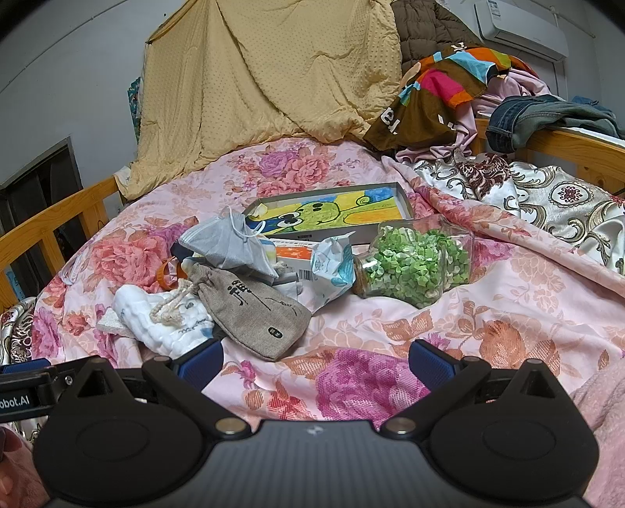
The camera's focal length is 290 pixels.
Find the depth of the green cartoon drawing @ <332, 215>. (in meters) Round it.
0.62 m
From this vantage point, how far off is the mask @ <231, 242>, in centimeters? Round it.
32 cm
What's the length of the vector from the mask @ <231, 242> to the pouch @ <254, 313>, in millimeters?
91 mm
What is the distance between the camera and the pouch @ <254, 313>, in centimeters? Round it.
28 cm
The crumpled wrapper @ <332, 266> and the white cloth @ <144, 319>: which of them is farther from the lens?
The crumpled wrapper
